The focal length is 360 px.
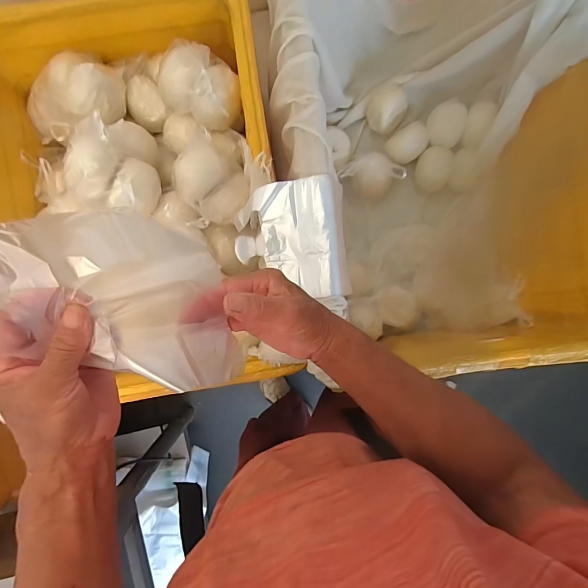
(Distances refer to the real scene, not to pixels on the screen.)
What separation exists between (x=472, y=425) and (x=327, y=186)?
34.1cm

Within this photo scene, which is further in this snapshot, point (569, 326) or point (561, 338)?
point (569, 326)

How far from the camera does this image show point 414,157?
0.753 meters

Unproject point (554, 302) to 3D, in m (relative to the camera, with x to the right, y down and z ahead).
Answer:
(0.451, 0.014, 0.623)

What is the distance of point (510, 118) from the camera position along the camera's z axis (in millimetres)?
636

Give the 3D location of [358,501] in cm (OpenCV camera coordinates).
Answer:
(5.1, 16.5, 28.6)

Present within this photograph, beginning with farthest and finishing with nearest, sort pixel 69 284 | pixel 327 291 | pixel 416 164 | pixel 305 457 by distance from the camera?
1. pixel 416 164
2. pixel 327 291
3. pixel 305 457
4. pixel 69 284

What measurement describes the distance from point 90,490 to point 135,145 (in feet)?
1.575

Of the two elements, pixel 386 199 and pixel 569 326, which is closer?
pixel 569 326

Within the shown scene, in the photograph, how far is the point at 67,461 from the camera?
23.4 cm

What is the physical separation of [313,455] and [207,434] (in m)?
0.845

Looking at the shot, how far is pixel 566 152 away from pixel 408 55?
0.390m

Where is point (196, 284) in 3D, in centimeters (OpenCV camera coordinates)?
(-7.7, -0.8, 28.5)

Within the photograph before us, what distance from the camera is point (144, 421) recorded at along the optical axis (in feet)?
3.308

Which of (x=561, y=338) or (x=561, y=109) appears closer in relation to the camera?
(x=561, y=338)

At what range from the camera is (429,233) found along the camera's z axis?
77.2cm

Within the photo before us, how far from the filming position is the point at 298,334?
28.7 centimetres

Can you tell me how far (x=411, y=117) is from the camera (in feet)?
2.599

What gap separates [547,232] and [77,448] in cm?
73.2

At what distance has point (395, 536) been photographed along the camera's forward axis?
24.6 centimetres

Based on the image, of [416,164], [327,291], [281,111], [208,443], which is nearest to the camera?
[327,291]

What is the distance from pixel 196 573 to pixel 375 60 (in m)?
0.892

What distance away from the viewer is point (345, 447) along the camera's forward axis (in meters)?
0.406
